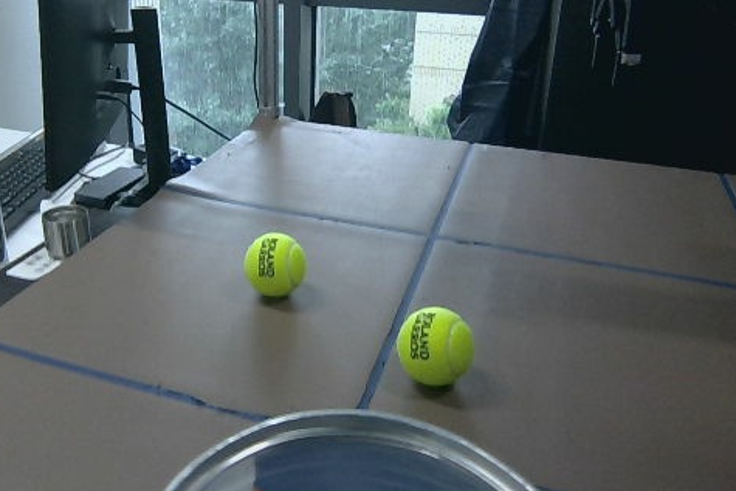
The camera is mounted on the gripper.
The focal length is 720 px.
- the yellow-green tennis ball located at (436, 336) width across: 6.7cm.
